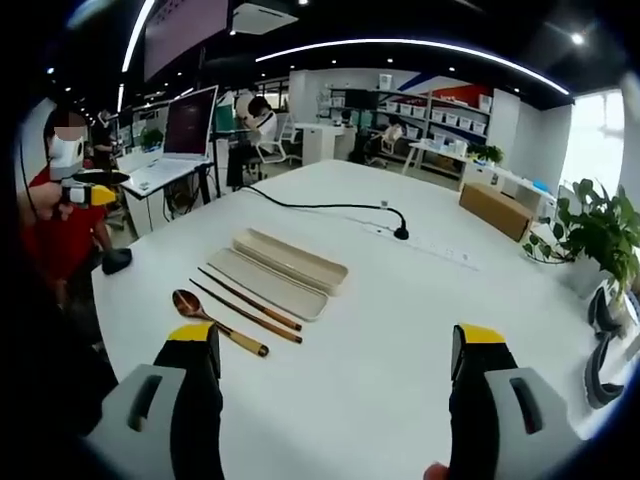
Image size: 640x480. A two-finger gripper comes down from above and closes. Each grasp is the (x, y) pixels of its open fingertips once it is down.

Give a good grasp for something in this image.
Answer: [[183, 321], [198, 291]]

